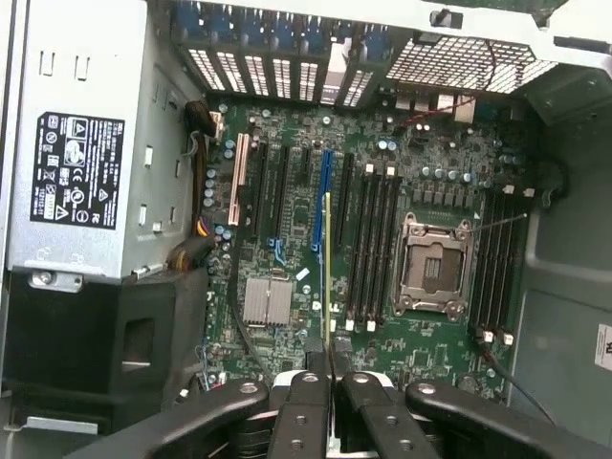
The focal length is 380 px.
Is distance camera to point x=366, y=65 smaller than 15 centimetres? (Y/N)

N.

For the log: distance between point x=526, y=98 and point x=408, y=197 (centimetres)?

Close to 13 centimetres.

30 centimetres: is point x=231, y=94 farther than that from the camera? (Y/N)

Y.

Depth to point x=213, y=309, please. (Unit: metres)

Around 0.37 metres.

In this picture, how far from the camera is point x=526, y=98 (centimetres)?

Maybe 33 centimetres.

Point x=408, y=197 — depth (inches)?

I'd estimate 14 inches.

